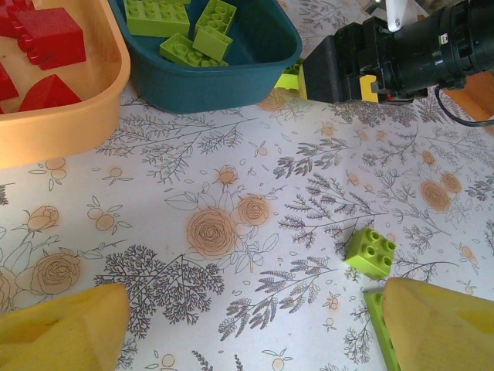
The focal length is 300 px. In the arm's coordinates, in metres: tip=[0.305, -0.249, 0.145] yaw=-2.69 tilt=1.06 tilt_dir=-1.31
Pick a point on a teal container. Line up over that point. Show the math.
Teal container: at (266, 45)
Where the gripper would land: (194, 341)
Offset right in the image ≈ 0.048 m
Offset up in the image ≈ 0.286 m
Image right, in the arm's axes = (cos(yaw), sin(yaw)) = (cos(-2.69), sin(-2.69)) = (-0.900, -0.436)
Image up, in the arm's axes = (-sin(yaw), cos(yaw)) = (0.436, -0.900)
Move = offset right · image right + offset up · image up = 0.048 · (-0.900, -0.436) + 0.286 · (0.436, -0.900) = (0.081, -0.278) m
Target = tip + move = (0.305, -0.249) + (0.081, -0.278) = (0.386, -0.527) m
Distance to move = √(0.081² + (-0.278)²) = 0.290 m
Lined up to begin with (within 0.02 m)? 0.290 ≥ 0.02, so no
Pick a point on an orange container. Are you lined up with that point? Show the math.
Orange container: at (50, 133)
Where the gripper would land: (194, 341)
Offset right in the image ≈ -0.107 m
Offset up in the image ≈ 0.107 m
Image right, in the arm's axes = (cos(yaw), sin(yaw)) = (cos(-2.69), sin(-2.69)) = (-0.900, -0.436)
Image up, in the arm's axes = (-sin(yaw), cos(yaw)) = (0.436, -0.900)
Move = offset right · image right + offset up · image up = -0.107 · (-0.900, -0.436) + 0.107 · (0.436, -0.900) = (0.143, -0.050) m
Target = tip + move = (0.305, -0.249) + (0.143, -0.050) = (0.448, -0.299) m
Distance to move = √(0.143² + (-0.050)²) = 0.151 m
Lined up (within 0.02 m)? 0.151 ≥ 0.02, so no
